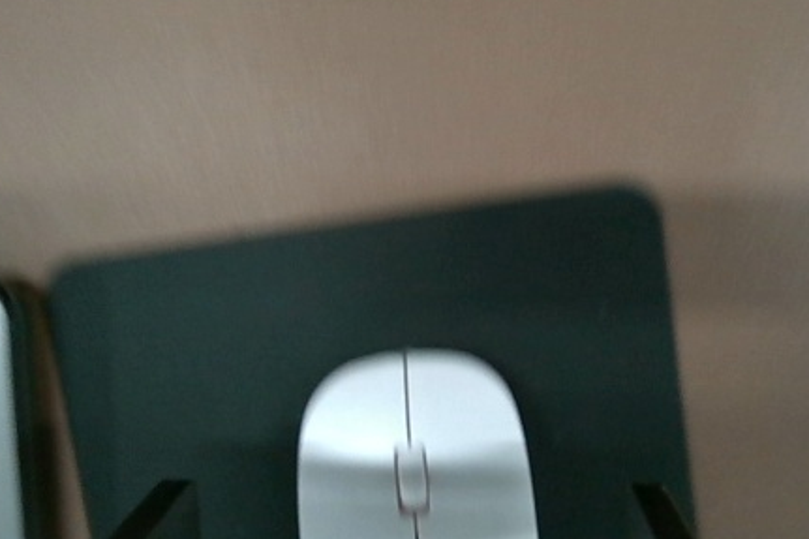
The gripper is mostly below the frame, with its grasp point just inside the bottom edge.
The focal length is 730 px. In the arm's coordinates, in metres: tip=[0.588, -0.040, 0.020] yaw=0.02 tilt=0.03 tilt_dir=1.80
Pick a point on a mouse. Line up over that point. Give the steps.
Mouse: pixel (415, 526)
Going straight down, the gripper lands at: (415, 509)
Offset right in the picture ≈ 0.000 m
Offset up in the picture ≈ -0.004 m
Picture right, in the arm's axes = (cos(yaw), sin(yaw)) = (cos(0.02), sin(0.02)) = (1.000, 0.020)
Picture up, in the arm's axes = (-sin(yaw), cos(yaw)) = (-0.020, 1.000)
Move = offset right × picture right + offset up × picture up = 0.000 × (1.000, 0.020) + (-0.004) × (-0.020, 1.000) = (0.000, -0.004) m
New position = tip + move = (0.588, -0.040) + (0.000, -0.004) = (0.588, -0.044) m
Distance to move = √(0.000² + (-0.004)²) = 0.004 m
Lined up to begin with (within 0.02 m)? 0.004 < 0.02, so yes
